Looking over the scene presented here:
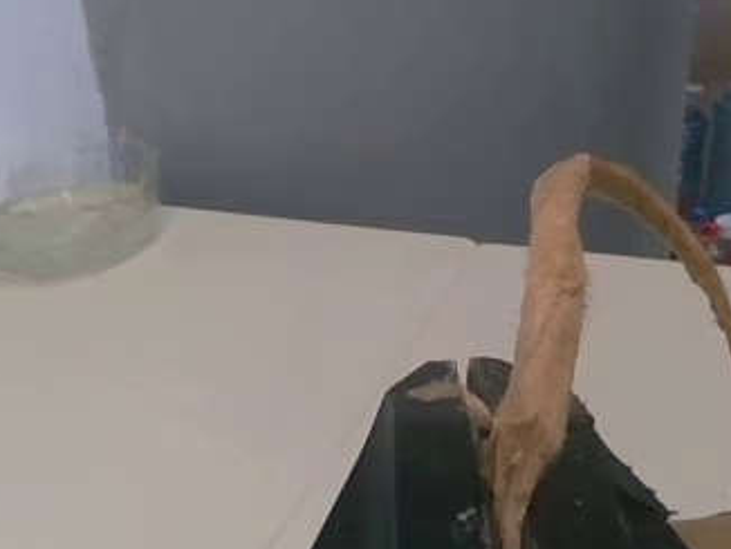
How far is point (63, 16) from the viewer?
2.609 ft

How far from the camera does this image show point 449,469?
0.225 ft

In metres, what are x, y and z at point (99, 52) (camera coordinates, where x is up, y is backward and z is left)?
(0.201, -0.815, 0.241)

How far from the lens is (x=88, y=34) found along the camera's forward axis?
0.81 m

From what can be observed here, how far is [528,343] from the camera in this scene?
0.08 m

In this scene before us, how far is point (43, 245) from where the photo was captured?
0.67m

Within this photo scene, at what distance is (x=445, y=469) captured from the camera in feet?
0.23

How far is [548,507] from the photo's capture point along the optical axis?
2.54 inches

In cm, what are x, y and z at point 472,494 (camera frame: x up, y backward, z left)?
(-1.7, -6.6, -0.8)

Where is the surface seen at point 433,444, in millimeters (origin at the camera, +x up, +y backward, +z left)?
(-14, -72, -6)

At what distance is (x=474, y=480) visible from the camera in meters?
0.07

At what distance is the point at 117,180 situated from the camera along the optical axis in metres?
0.77
